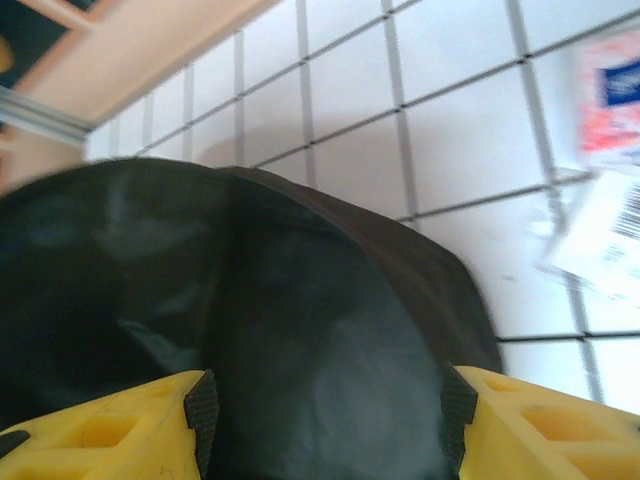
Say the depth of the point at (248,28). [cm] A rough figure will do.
I'd say 49 centimetres.
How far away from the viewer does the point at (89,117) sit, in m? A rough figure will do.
I'd say 0.73 metres.
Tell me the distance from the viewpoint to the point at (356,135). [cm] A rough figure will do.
Roughly 37 centimetres from the viewpoint.
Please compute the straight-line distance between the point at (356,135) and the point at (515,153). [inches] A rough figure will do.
That's roughly 6 inches.
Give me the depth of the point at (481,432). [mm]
About 72 millimetres.
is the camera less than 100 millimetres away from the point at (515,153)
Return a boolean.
false
